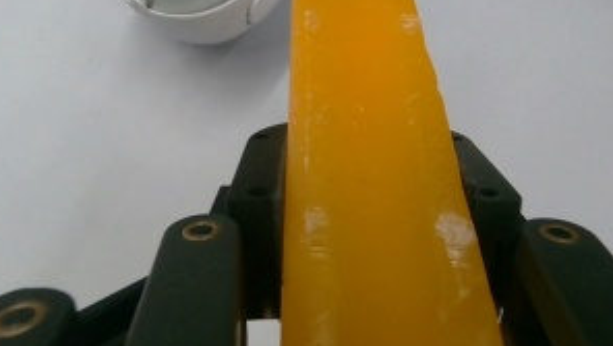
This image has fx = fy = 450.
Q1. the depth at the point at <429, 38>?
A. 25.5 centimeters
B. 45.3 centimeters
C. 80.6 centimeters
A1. A

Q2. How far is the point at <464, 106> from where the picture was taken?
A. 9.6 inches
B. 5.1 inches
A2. A

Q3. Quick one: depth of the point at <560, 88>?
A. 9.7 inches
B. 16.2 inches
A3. A

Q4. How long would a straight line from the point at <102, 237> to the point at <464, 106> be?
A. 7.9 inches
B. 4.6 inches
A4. A

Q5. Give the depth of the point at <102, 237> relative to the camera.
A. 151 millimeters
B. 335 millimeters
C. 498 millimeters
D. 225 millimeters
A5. D

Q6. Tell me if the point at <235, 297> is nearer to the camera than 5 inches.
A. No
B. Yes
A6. B

